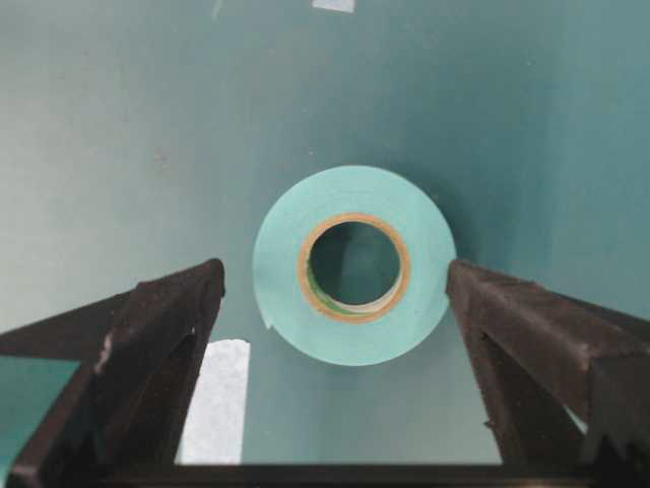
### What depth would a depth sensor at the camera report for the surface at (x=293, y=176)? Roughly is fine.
19cm

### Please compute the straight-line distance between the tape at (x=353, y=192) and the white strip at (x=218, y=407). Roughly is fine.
8cm

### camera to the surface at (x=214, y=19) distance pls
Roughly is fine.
18cm

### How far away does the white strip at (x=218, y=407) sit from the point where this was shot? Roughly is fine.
20cm

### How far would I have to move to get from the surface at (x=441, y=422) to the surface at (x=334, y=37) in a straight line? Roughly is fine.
11cm

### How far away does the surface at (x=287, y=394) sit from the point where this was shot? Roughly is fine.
20cm

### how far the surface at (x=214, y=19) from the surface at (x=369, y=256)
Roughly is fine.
8cm

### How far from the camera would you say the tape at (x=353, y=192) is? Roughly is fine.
17cm

